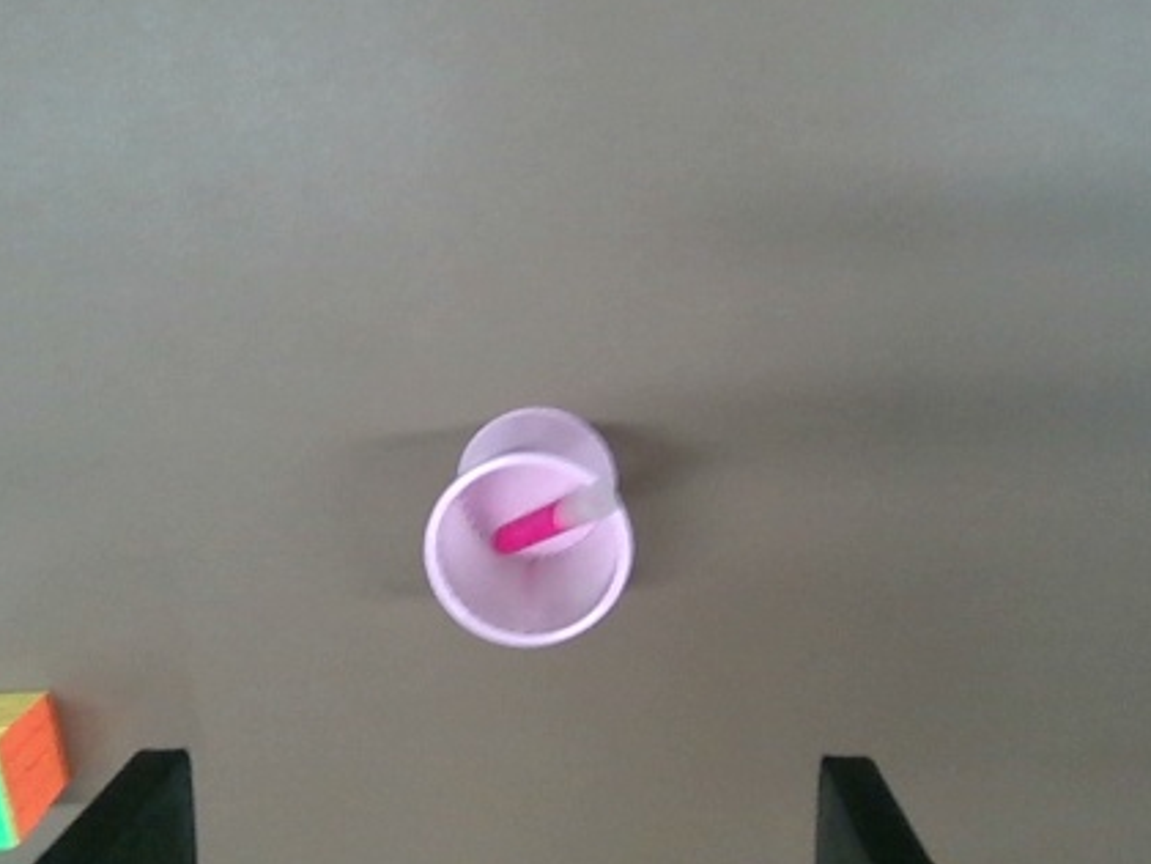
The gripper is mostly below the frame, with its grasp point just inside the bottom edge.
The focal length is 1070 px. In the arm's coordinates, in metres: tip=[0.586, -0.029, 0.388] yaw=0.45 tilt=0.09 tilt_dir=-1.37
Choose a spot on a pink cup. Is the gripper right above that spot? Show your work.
Pink cup: at (549, 593)
Spot straight below the gripper: (569, 407)
Offset right in the image ~ -0.010 m
Offset up in the image ~ -0.084 m
Image right, in the arm's axes = (cos(yaw), sin(yaw)) = (cos(0.45), sin(0.45)) = (0.900, 0.435)
Image up, in the arm's axes = (-sin(yaw), cos(yaw)) = (-0.435, 0.900)
Move = offset right * image right + offset up * image up = -0.010 * (0.900, 0.435) + (-0.084) * (-0.435, 0.900) = (0.028, -0.080) m
Target = tip + move = (0.586, -0.029) + (0.028, -0.080) = (0.614, -0.109) m
Length of the move = sqrt(0.028**2 + (-0.080)**2) = 0.085 m
Lined up (within 0.02 m)? 0.085 >= 0.02, so no
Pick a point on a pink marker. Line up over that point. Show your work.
Pink marker: at (585, 506)
Spot straight below the gripper: (569, 407)
Offset right in the image ~ 0.008 m
Offset up in the image ~ -0.027 m
Image right, in the arm's axes = (cos(yaw), sin(yaw)) = (cos(0.45), sin(0.45)) = (0.900, 0.435)
Image up, in the arm's axes = (-sin(yaw), cos(yaw)) = (-0.435, 0.900)
Move = offset right * image right + offset up * image up = 0.008 * (0.900, 0.435) + (-0.027) * (-0.435, 0.900) = (0.019, -0.021) m
Target = tip + move = (0.586, -0.029) + (0.019, -0.021) = (0.605, -0.050) m
Length of the move = sqrt(0.019**2 + (-0.021)**2) = 0.028 m
Lined up already (within 0.02 m)? 0.028 >= 0.02, so no
